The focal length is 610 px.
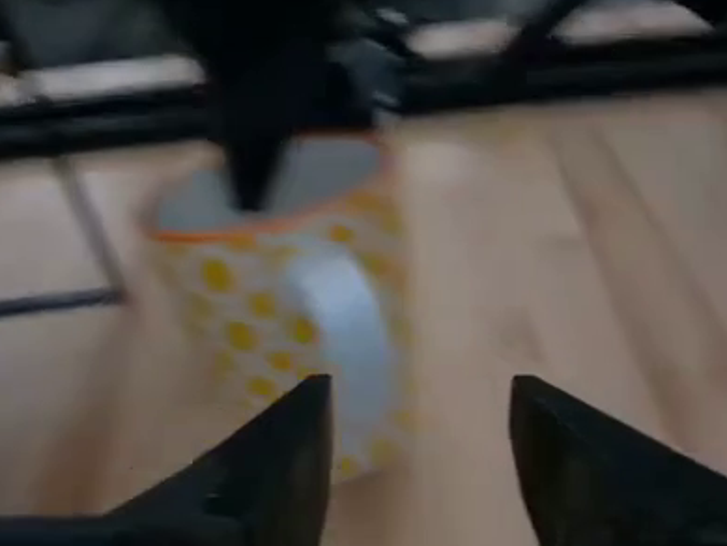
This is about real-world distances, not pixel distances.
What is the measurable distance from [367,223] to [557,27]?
1.156 ft

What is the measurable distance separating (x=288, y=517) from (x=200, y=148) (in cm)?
46.1

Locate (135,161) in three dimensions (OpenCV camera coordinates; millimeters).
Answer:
(-182, -88, 490)

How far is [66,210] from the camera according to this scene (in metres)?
0.44

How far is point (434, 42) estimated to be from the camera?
1.978 ft

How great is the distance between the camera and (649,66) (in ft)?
1.58

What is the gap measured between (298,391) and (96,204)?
40.0 centimetres

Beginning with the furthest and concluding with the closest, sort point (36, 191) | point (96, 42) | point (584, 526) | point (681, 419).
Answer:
point (96, 42), point (36, 191), point (681, 419), point (584, 526)

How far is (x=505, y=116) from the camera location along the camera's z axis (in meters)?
0.48

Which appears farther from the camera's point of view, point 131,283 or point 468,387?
point 131,283

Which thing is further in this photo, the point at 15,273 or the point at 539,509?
the point at 15,273

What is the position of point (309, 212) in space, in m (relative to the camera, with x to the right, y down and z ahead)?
(-0.014, -0.016, 0.165)

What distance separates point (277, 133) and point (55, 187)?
1.081ft

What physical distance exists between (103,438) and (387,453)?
144mm

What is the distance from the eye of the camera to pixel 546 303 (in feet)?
1.05

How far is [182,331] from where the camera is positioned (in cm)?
33.2

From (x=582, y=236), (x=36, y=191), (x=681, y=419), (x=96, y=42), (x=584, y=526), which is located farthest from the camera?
(x=96, y=42)

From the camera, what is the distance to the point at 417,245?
36.9 centimetres

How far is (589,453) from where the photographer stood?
74 millimetres

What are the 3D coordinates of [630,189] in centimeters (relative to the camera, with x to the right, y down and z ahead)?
(17.3, -5.3, 38.9)

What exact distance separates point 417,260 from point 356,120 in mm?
167

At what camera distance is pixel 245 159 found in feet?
0.71
